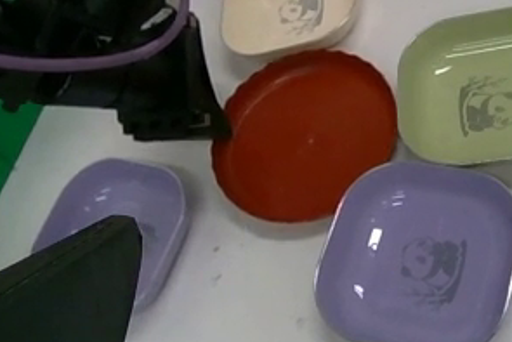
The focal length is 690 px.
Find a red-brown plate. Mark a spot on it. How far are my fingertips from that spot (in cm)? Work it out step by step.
Where the fingertips would meet: pixel (334, 225), depth ~ 14.9 cm
Red-brown plate: pixel (315, 118), depth ~ 62.2 cm
Ahead = object depth - fingertip depth = 62.2 - 14.9 = 47.3 cm
Right of the fingertips ~ -3.4 cm
Down from the fingertips ~ -3.6 cm
Straight-line distance = sqrt(ahead**2 + right**2 + down**2) = sqrt(47.3**2 + (-3.4)**2 + (-3.6)**2) = 47.6 cm
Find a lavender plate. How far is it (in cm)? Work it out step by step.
Location: (422, 245)
Opposite edges: (331, 233), (511, 284)
Apparent size = sqrt((511 - 331)**2 + (284 - 233)**2) = 187 px
True size ~ 14.0 cm
Distance from the camera = focal length * true size / apparent size = 690 * 14.0 / 187 = 51.7 cm
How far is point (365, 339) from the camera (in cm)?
49.5
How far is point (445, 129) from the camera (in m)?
0.573
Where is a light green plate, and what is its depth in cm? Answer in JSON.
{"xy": [488, 80], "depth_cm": 58.3}
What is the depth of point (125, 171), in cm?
63.8
